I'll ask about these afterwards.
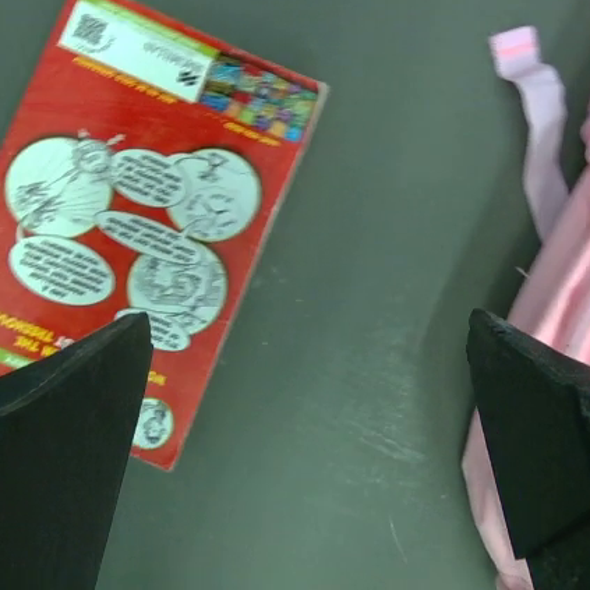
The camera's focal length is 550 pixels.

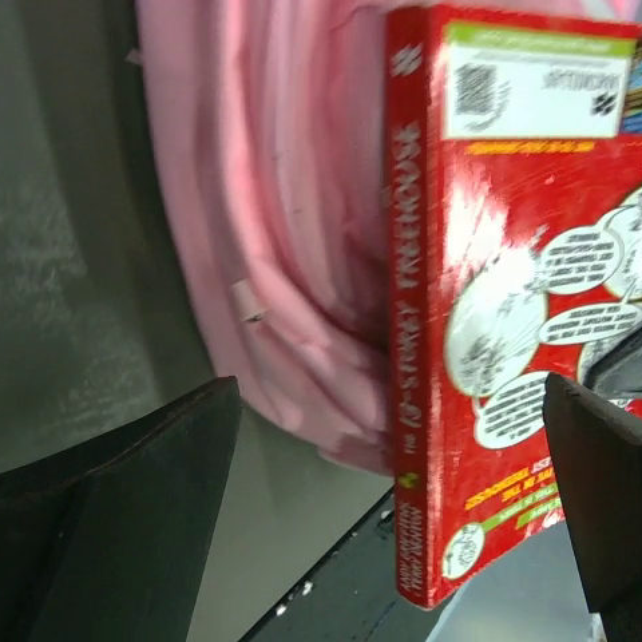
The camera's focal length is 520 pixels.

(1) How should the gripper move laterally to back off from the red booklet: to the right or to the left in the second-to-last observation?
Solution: right
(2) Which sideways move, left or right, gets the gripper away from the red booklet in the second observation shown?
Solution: left
